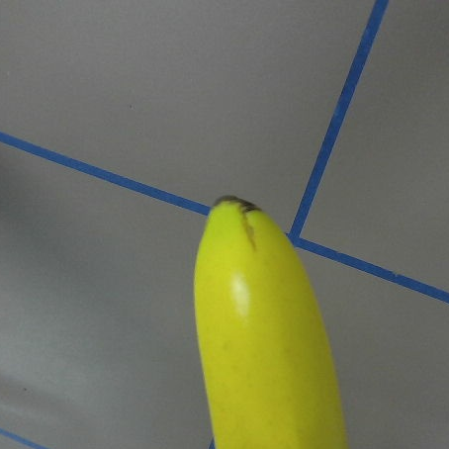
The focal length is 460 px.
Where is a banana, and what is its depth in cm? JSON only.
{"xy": [278, 424], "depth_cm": 12.2}
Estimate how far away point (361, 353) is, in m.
0.469
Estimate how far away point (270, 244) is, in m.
0.140
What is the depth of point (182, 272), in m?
0.477
